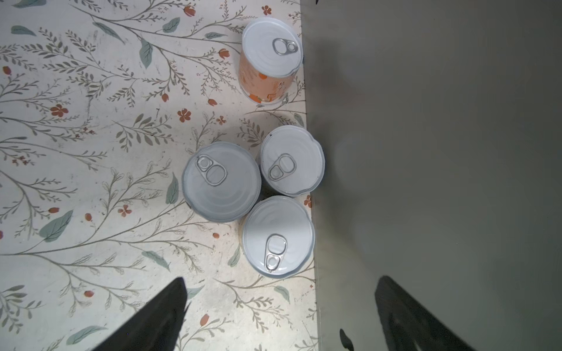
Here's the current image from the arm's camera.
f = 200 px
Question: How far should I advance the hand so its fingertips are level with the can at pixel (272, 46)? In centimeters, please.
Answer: About 21.5 cm, forward only.

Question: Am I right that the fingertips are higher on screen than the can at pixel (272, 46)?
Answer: No.

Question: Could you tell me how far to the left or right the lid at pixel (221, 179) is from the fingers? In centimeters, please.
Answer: Looks like 5.7 cm left.

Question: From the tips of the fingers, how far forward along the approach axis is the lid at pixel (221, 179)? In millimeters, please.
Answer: The lid at pixel (221, 179): 111 mm.

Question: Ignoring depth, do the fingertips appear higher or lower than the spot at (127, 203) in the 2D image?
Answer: In the 2D image, the fingertips appear lower than the spot at (127, 203).

